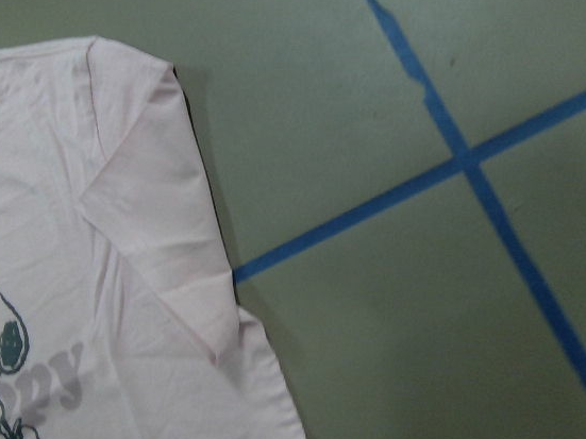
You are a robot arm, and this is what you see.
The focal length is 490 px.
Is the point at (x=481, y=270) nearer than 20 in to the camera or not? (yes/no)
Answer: Yes
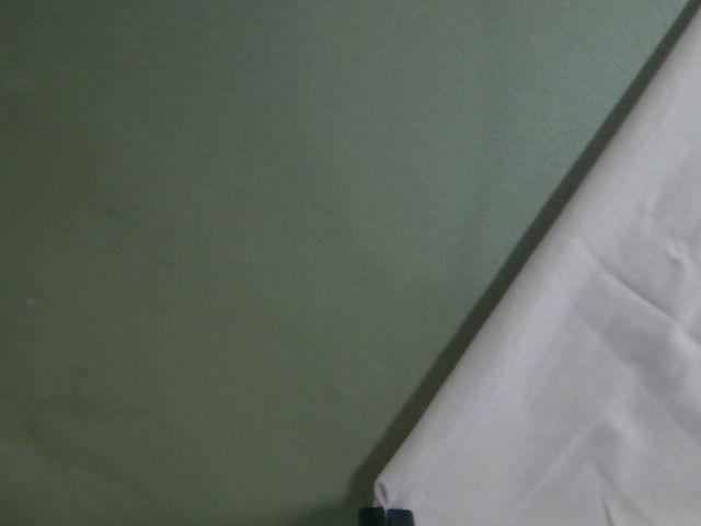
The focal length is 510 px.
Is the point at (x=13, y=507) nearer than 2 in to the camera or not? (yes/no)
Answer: No
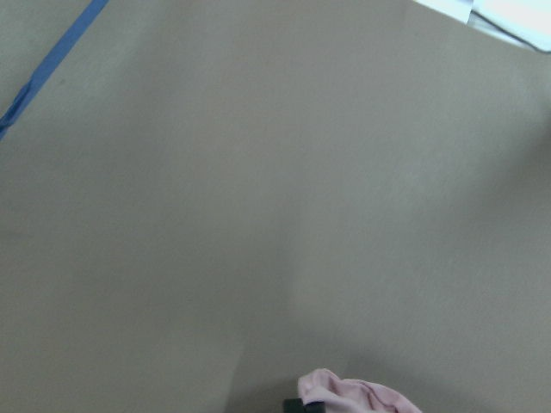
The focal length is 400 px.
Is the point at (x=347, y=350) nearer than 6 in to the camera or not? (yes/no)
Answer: No
